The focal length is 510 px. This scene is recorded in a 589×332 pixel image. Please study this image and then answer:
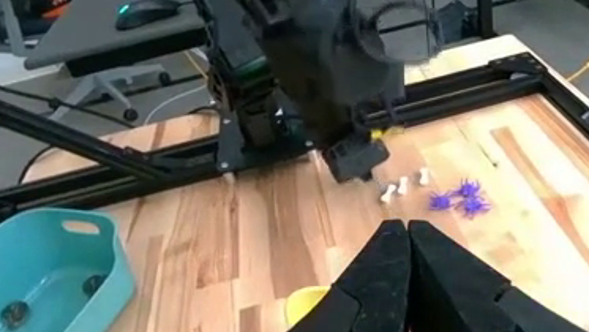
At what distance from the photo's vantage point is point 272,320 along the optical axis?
46.6 centimetres

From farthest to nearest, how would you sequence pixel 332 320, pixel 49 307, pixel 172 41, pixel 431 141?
pixel 172 41
pixel 431 141
pixel 49 307
pixel 332 320

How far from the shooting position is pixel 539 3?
9.254 ft

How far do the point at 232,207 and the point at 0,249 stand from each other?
23.0cm

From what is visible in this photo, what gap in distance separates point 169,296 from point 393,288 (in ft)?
1.592

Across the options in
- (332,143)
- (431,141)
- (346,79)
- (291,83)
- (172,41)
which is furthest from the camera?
(172,41)

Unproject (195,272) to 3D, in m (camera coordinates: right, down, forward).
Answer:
(-0.099, 0.109, 0.544)

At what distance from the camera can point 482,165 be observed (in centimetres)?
55.7

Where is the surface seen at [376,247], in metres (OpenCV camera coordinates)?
(0.014, 0.014, 0.088)

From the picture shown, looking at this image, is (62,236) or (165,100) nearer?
(62,236)

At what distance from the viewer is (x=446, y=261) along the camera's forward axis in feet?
0.263

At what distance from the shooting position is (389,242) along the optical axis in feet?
0.293

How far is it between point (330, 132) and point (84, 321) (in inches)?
10.81

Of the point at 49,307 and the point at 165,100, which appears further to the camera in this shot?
the point at 165,100

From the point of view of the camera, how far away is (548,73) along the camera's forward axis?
0.635 metres

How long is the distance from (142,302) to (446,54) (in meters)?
0.550

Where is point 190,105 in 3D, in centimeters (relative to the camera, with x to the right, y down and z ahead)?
(-53.4, -32.1, 276.5)

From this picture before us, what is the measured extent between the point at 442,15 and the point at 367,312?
2.968 metres

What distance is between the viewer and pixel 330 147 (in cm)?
48.6

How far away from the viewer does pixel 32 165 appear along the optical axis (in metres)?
0.813

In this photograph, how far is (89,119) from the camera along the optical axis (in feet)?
9.503

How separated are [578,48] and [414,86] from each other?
81.63 inches

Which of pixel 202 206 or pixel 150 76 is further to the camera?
pixel 150 76
